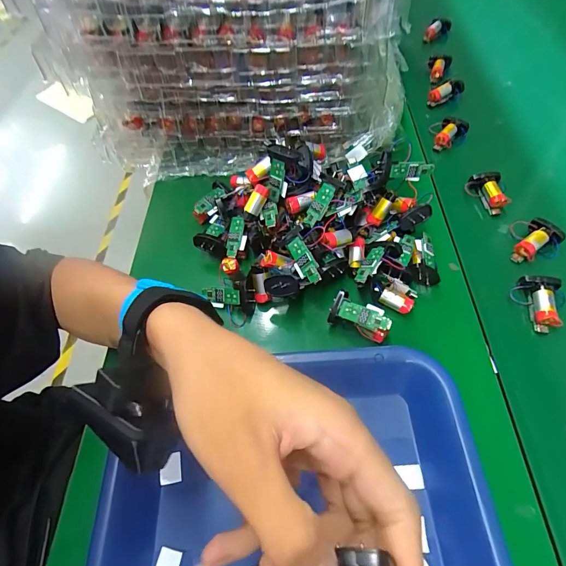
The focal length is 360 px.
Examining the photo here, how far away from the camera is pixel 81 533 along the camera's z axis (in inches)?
10.56

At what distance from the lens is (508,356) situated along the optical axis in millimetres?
318

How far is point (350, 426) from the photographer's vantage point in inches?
5.59

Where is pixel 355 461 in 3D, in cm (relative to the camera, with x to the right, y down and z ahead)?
(2.8, 6.9, 14.0)

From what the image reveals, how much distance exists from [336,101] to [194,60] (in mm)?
144

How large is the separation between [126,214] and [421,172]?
5.033 ft

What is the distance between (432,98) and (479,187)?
0.174 meters

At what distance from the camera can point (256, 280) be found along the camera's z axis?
0.334m

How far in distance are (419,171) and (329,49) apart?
0.139 metres

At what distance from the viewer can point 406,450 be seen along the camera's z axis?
10.80 inches

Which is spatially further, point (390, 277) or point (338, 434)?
point (390, 277)

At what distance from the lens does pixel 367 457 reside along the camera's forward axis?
14.0 cm

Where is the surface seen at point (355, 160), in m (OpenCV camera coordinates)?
(0.079, -0.134, 0.386)

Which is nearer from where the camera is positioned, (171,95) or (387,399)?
(387,399)

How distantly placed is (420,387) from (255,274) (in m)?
0.166

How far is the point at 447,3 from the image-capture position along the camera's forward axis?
89.1cm

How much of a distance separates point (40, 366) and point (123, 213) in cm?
141.7

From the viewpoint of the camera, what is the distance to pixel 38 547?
0.282 metres

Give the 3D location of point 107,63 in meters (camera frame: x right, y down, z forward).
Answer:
(-0.168, -0.210, 0.333)

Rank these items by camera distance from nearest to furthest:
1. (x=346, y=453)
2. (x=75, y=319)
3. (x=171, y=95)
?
(x=346, y=453)
(x=75, y=319)
(x=171, y=95)

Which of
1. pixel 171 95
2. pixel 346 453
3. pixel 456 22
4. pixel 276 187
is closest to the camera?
pixel 346 453

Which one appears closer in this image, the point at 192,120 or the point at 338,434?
the point at 338,434

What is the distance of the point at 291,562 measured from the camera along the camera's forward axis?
11.9 centimetres
